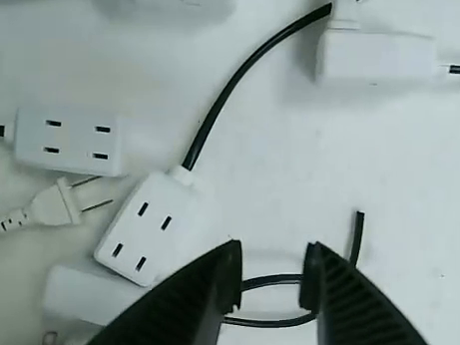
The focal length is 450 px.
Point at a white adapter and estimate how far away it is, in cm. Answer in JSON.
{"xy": [154, 237], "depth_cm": 20.6}
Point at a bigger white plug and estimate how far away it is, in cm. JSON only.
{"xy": [355, 57], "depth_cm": 18.9}
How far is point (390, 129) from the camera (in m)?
0.219
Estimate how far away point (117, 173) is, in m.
0.203
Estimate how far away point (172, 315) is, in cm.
10.1
